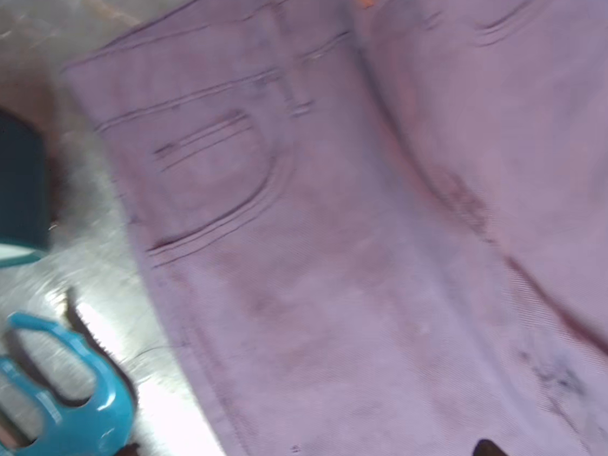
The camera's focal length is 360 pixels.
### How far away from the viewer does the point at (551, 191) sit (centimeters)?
26.7 cm.

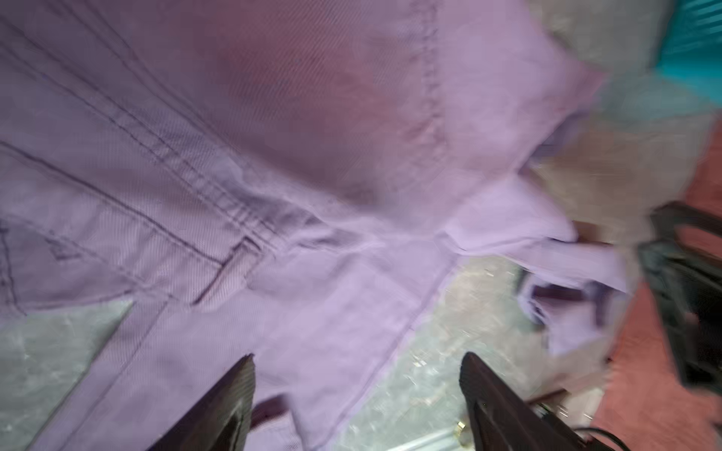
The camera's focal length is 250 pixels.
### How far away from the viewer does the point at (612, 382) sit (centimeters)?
60.3 cm.

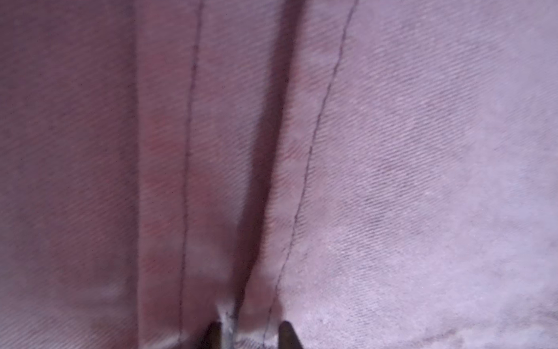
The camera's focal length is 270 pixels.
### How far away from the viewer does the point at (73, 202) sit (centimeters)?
6.8 cm.

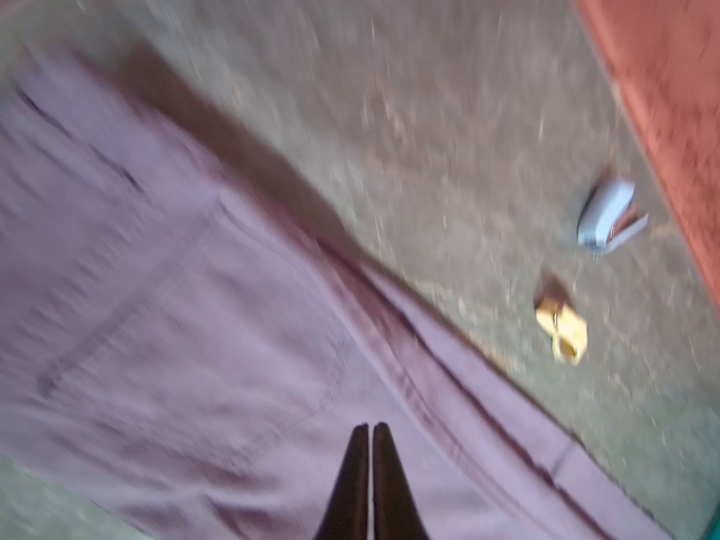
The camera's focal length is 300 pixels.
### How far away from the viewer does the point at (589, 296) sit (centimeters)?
30.1 cm.

